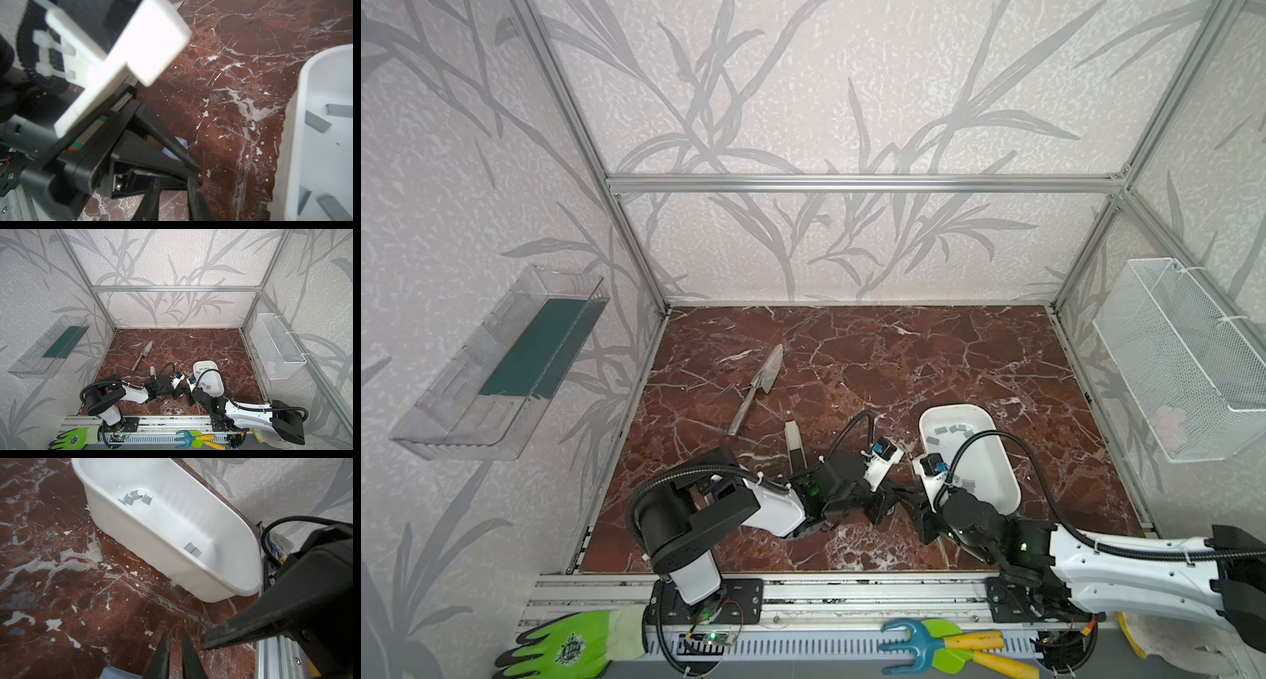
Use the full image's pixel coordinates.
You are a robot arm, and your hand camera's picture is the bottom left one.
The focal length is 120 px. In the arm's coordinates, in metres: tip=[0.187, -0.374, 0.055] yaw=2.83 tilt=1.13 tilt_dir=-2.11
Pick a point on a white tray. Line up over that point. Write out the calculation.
White tray: at (152, 538)
Going straight down, the gripper lands at: (155, 645)
Error right in the image ≈ -0.028 m
Error up in the image ≈ 0.077 m
Image right, in the arm's axes = (cos(yaw), sin(yaw)) = (cos(2.83), sin(2.83)) = (-0.952, 0.307)
Image up, in the arm's axes = (-sin(yaw), cos(yaw)) = (-0.307, -0.952)
Move = error right * image right + error up * image up = -0.028 * (-0.952, 0.307) + 0.077 * (-0.307, -0.952) = (0.003, -0.082) m
Goal = tip + move = (0.187, -0.374) + (0.003, -0.082) = (0.190, -0.456) m
Distance to move = sqrt(0.003^2 + (-0.082)^2) = 0.082 m
Lined up to begin with (within 0.02 m)? 0.082 >= 0.02, so no
